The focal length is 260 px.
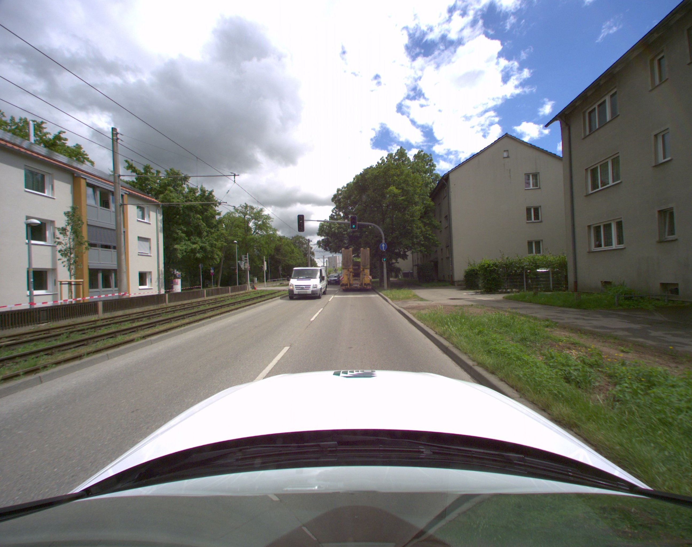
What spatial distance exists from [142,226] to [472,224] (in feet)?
87.8

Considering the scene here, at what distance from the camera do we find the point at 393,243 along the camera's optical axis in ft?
76.7

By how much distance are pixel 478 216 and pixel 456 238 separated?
2.48 meters

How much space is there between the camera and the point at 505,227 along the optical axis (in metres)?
21.5

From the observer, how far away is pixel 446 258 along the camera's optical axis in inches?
957

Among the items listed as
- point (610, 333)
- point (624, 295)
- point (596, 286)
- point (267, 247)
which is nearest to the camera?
point (610, 333)

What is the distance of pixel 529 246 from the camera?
69.8 feet

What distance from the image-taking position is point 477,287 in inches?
736

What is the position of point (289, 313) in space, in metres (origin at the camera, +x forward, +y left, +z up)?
(9.97, 2.38, -1.59)

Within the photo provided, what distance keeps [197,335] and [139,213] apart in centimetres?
2059

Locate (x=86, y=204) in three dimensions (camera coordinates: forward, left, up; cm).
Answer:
(1586, 1619, 406)

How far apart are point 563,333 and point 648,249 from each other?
7.61m

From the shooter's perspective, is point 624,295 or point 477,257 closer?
point 624,295

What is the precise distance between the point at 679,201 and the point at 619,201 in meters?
2.16

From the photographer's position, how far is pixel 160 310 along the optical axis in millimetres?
13573

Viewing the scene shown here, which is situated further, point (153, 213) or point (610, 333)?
point (153, 213)

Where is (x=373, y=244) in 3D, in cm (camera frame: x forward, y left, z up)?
(2138, -185, 224)

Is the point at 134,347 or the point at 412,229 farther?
the point at 412,229

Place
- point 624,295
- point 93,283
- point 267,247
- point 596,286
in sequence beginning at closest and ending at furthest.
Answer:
point 624,295
point 596,286
point 93,283
point 267,247

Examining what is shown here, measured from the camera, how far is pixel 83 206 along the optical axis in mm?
15600

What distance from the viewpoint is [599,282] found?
1150 centimetres

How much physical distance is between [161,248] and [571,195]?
29.1 m

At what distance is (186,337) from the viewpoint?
6.58 m
